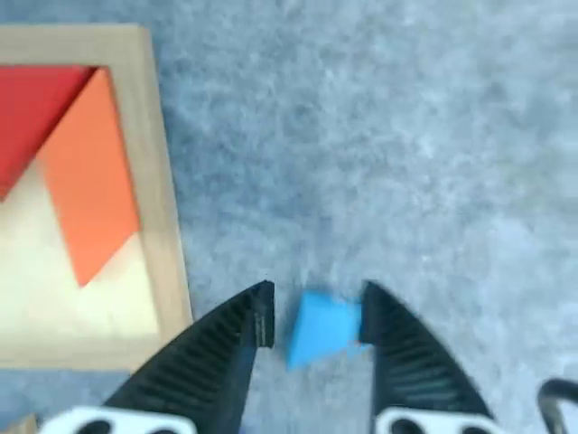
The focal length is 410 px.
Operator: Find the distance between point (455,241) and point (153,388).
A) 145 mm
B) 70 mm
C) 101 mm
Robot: C
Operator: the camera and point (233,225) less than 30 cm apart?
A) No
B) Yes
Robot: B
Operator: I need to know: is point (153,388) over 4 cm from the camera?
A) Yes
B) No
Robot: A
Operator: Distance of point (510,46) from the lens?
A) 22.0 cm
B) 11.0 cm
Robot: B
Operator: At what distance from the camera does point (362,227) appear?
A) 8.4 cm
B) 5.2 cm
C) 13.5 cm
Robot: C
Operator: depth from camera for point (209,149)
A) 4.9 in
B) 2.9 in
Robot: A
